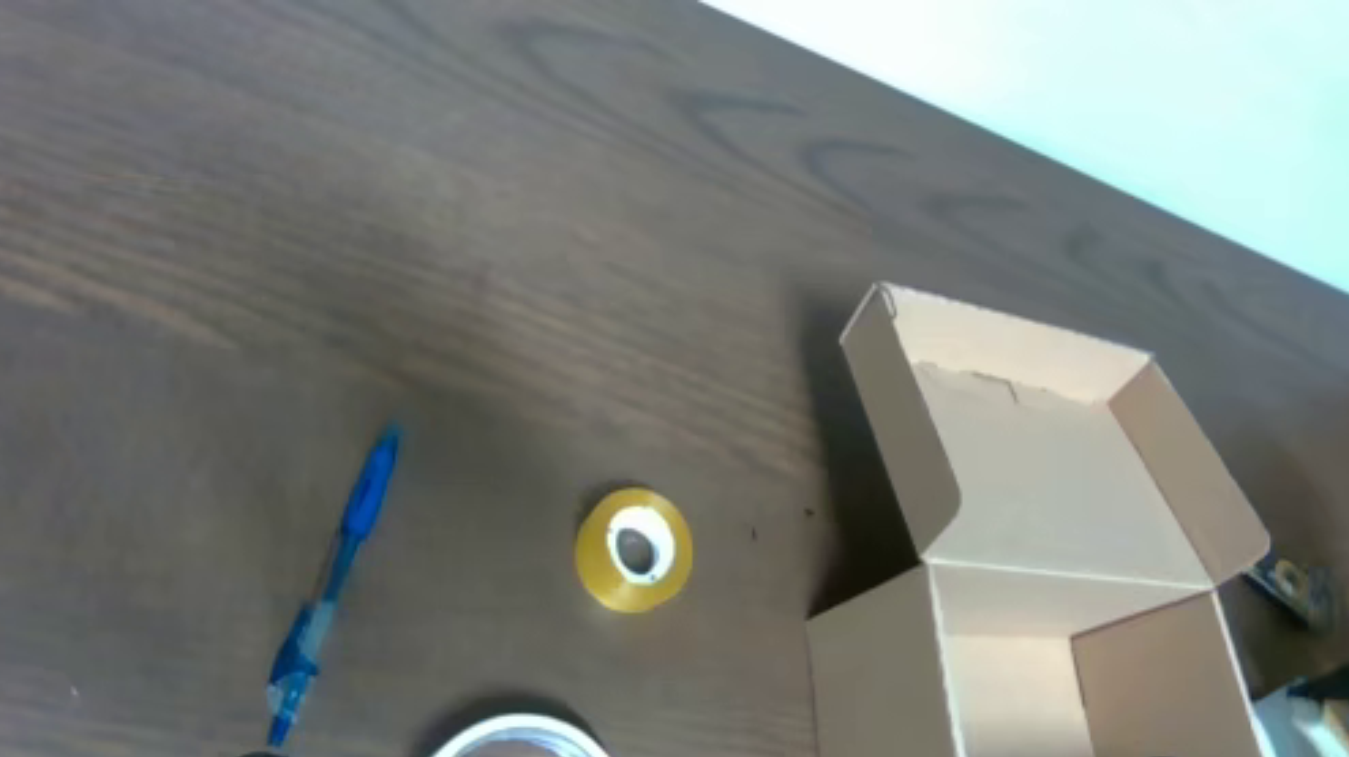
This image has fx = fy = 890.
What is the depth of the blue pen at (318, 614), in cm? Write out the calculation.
Physical size ≈ 12.9 cm
Endpoints: (272, 718), (398, 435)
Size in pixels = √((398 − 272)² + (718 − 435)²) = 310 px
Distance from the camera = focal length × physical size ÷ size in pixels = 890 × 12.9 ÷ 310 = 37.0 cm
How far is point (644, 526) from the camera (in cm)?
42.2
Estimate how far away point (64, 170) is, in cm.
38.2
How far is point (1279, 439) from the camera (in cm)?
72.0
